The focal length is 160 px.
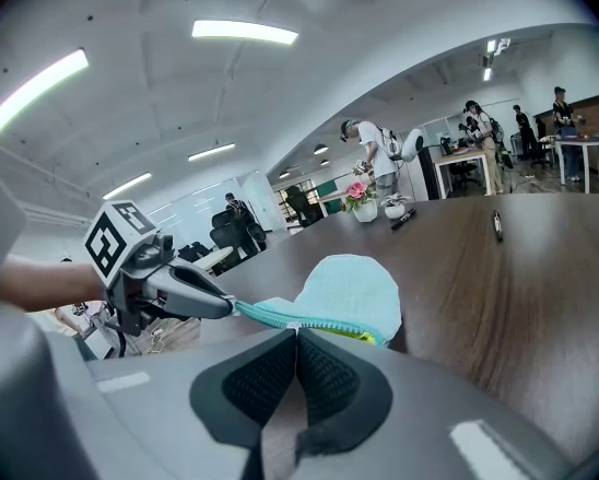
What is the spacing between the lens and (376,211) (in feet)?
1.87

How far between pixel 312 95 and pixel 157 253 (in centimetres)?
381.0

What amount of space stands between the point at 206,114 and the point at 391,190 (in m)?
4.14

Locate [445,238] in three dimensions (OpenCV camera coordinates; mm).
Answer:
(294, -5, 270)

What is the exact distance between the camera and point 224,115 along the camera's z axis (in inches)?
131.82

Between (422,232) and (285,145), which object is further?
(285,145)

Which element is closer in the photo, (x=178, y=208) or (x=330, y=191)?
(x=330, y=191)

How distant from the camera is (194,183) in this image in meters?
4.16

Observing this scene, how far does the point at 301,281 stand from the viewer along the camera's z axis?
364mm

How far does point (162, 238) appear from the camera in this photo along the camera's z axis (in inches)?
6.70

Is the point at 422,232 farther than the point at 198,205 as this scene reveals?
No

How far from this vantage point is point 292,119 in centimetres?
335.4

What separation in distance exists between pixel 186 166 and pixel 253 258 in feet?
16.39

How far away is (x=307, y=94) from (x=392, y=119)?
106.66 inches

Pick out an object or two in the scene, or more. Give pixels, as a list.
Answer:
- zipper [323, 324]

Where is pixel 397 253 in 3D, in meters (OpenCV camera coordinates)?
(0.200, 0.025, 0.308)

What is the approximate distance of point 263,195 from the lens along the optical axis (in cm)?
528.3

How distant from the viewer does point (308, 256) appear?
49.6 cm
